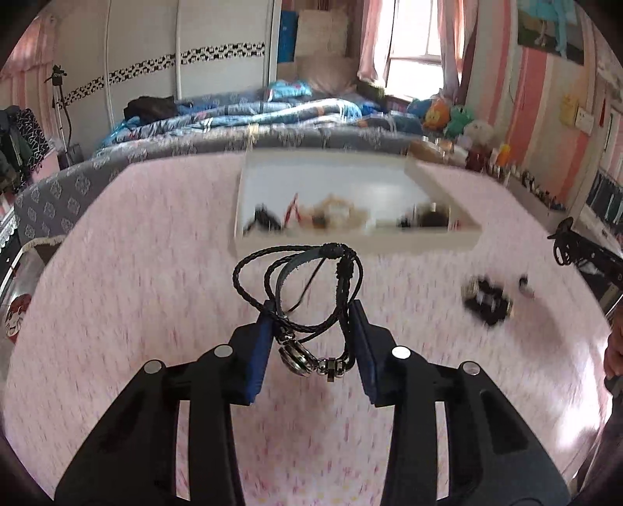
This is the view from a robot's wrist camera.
Which is the far one, pixel (429,239) or pixel (343,381)? Format: JSON
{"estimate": "pixel (429,239)"}
Say whether pixel (454,240) is located less than 58 centimeters from the camera that shot this. Format: JSON
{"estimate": true}
Kindly provide the distance between pixel (454,240) and pixel (343,381). I need it in centimeters. Format: JSON
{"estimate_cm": 24.1}
does the camera sit more than 80 centimeters from pixel (249,153)
Format: JSON
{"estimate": false}
Which would the camera see as farther away: pixel (355,428) or pixel (155,222)? Format: JSON
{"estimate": "pixel (155,222)"}
Report the depth value at pixel (207,75). I need it in centimeters. Format: JSON
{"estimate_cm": 187.7}
